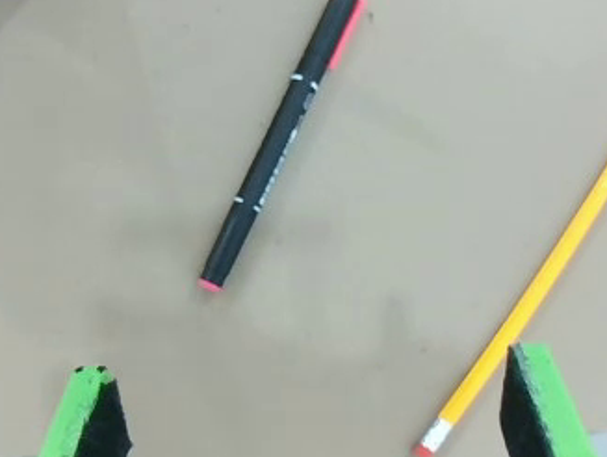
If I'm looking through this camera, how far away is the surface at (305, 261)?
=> 25.0 centimeters
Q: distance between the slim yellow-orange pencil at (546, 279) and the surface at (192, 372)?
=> 14.4 centimeters
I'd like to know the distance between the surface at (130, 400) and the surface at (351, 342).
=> 8.5 centimeters
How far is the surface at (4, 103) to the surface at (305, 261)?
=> 13.1 centimeters
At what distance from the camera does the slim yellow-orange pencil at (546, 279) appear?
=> 25.9 centimeters
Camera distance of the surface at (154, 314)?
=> 24.1 centimeters
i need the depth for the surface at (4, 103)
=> 23.8 centimeters
